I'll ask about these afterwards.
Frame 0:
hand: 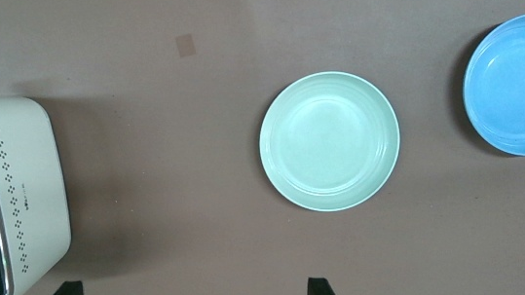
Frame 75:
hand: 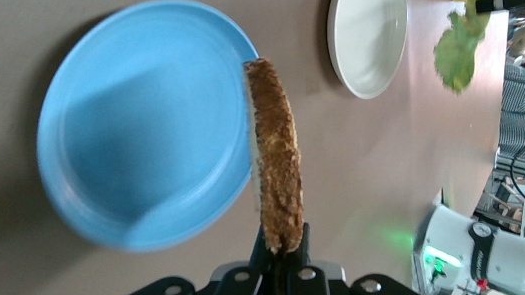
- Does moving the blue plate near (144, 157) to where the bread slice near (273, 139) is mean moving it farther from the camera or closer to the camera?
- Closer.
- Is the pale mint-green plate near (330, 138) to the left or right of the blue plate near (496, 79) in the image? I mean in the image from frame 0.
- Left.
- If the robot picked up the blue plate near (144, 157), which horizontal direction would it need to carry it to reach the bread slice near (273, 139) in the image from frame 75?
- Right.
